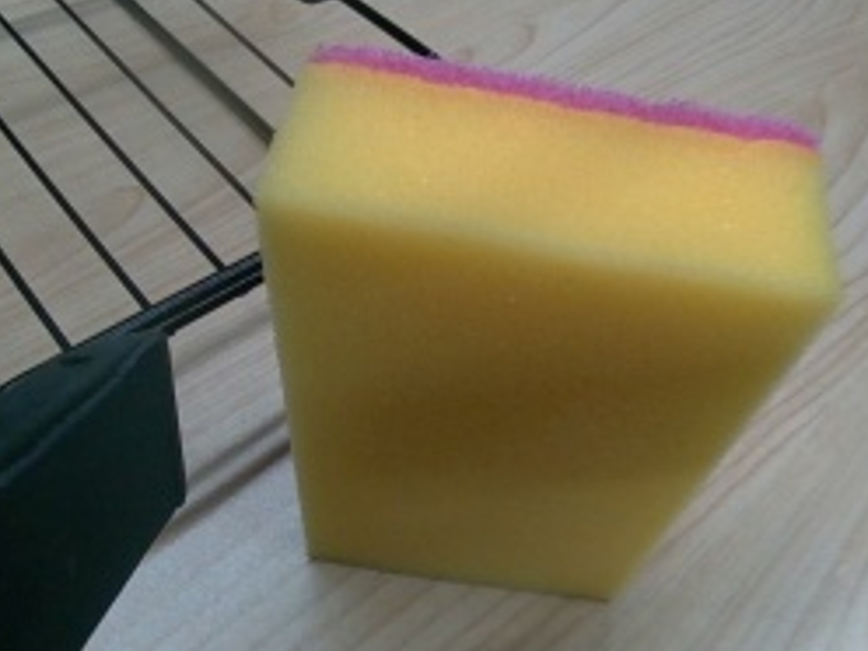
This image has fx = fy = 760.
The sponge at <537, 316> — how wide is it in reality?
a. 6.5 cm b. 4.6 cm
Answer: a
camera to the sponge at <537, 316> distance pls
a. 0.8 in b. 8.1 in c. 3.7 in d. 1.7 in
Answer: c
